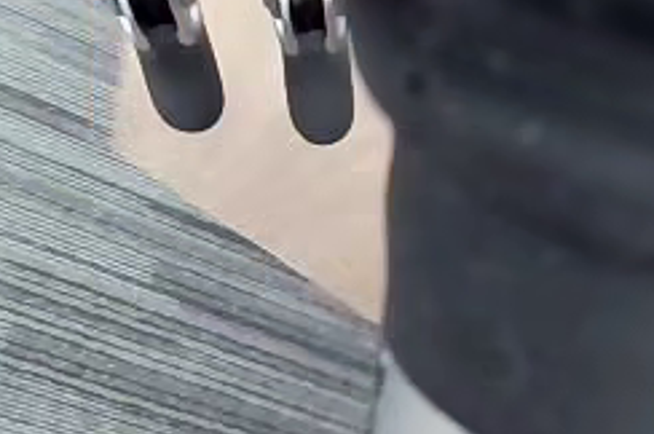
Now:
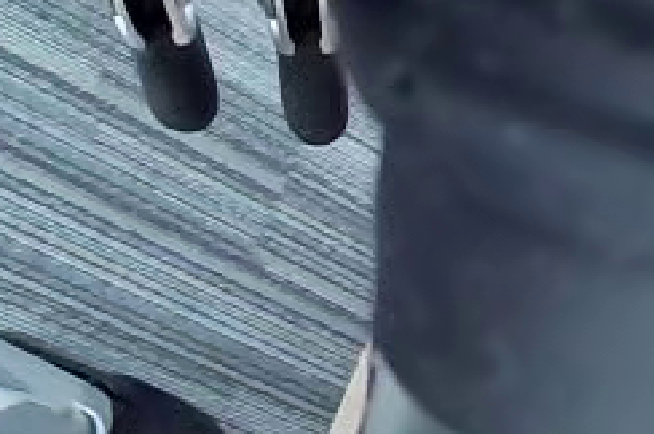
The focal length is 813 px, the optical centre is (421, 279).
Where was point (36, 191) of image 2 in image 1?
[259, 353]
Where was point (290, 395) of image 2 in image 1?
out of view
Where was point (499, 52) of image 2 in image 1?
on the gripper
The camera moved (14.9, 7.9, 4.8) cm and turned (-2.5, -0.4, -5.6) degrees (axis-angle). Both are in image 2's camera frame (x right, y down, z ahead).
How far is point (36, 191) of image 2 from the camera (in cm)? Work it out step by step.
In image 1: (259, 353)
Lens distortion: small
Corrected for the turn = (259, 353) rotated by (2.5, 0.4, 5.6) degrees = (261, 302)
Parallax in x = 261 - 36 = 225 px
Pixels from centre = 261 - 421 = -160 px
Depth = (focal length · move right - pixels from centre · move ahead) / parallax = (813 · 14.9 - (-160) · 4.8) / 225 = (12113.7 - (-768)) / 225 = 12881.7 / 225 = 57.3 cm
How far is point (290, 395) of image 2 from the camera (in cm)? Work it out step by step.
In image 1: out of view, so can't triangulate
Depth by eye ≈ 63.3 cm
